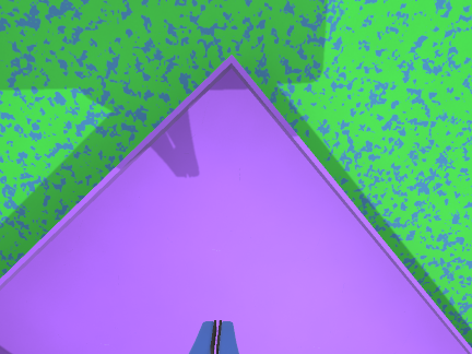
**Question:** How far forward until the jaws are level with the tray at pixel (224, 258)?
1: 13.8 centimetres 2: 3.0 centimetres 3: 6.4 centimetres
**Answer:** 3

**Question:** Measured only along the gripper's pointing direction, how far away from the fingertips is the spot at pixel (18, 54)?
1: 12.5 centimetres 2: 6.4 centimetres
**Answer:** 2

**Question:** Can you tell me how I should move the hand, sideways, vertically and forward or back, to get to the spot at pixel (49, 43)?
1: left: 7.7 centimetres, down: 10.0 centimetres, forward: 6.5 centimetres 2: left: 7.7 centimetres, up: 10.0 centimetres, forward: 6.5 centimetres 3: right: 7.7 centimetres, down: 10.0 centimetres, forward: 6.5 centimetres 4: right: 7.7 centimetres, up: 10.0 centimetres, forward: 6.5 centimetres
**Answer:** 2

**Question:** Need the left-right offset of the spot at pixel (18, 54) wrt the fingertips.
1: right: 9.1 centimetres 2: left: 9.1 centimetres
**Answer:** 2

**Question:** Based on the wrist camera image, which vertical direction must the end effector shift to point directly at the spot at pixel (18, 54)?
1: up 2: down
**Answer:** 1

